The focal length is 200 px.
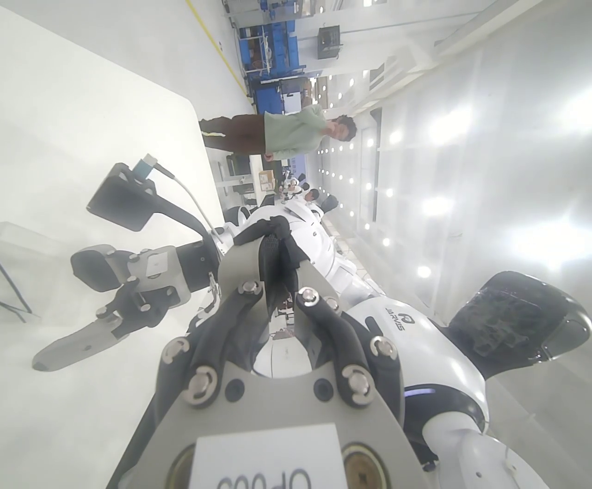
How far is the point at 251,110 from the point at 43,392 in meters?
6.321

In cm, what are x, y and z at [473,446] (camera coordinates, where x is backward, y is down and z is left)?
(-31.5, 31.0, -28.9)

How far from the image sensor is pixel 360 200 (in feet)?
21.959

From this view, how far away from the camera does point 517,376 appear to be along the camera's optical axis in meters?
3.119

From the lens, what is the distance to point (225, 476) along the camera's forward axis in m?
0.045

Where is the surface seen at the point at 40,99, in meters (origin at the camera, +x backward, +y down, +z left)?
(-0.276, -0.191, 0.328)

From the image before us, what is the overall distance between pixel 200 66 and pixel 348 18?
3.573 meters

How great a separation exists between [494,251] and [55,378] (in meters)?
5.243

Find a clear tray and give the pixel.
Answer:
(28, 232)

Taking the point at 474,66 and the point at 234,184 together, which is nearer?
the point at 234,184

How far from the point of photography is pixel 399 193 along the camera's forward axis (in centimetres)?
533.1

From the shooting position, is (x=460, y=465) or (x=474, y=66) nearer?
(x=460, y=465)

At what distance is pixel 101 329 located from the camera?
0.556ft

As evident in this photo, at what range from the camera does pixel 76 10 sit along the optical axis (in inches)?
41.78

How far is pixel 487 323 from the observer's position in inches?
18.70

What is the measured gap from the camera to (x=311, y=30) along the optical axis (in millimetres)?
4252

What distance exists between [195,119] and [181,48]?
2.165 metres

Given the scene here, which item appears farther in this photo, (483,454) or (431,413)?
(431,413)
